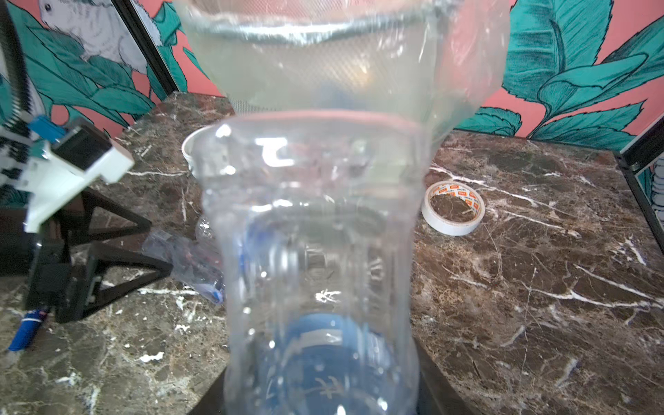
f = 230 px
checking depth order, the spot at pixel (210,118) or the tape roll nearer the camera? If it isn't there, say 'NOT_FOUND'.
the tape roll
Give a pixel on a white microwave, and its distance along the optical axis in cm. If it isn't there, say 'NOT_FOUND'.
NOT_FOUND
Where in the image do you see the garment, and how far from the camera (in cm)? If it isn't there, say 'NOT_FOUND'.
NOT_FOUND
Tell me whether the spot at pixel (343,16) is closer to the camera than the spot at pixel (532,60). Answer yes or no.
yes
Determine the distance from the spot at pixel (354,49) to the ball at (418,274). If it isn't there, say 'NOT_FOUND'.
NOT_FOUND
